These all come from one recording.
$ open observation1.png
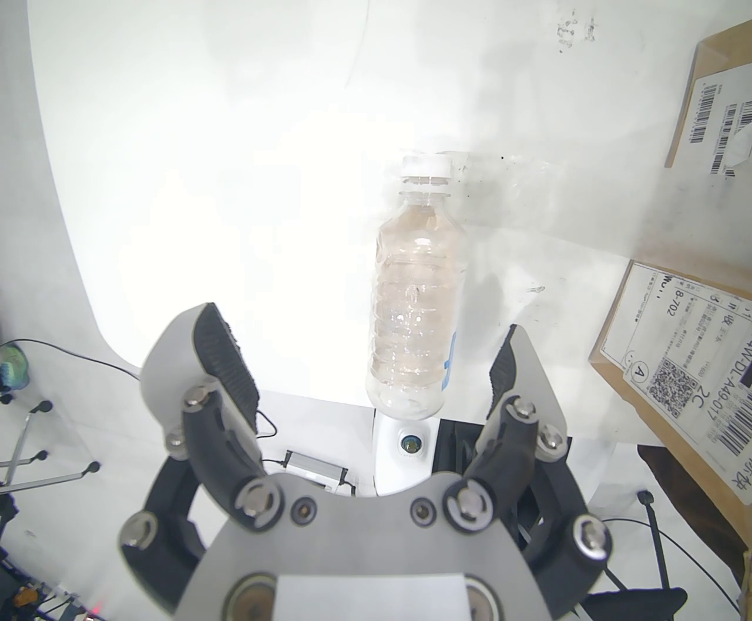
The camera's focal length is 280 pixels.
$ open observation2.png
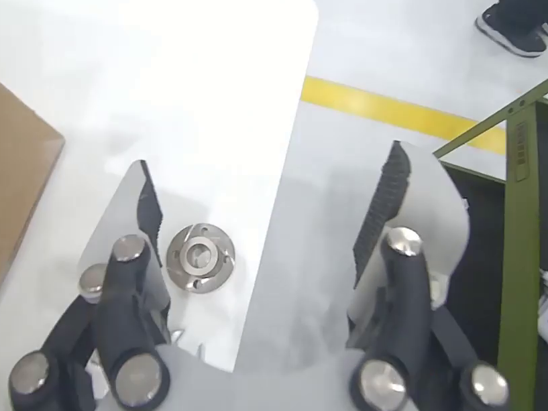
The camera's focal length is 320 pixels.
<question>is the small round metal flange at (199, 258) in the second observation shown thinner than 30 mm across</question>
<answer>no</answer>
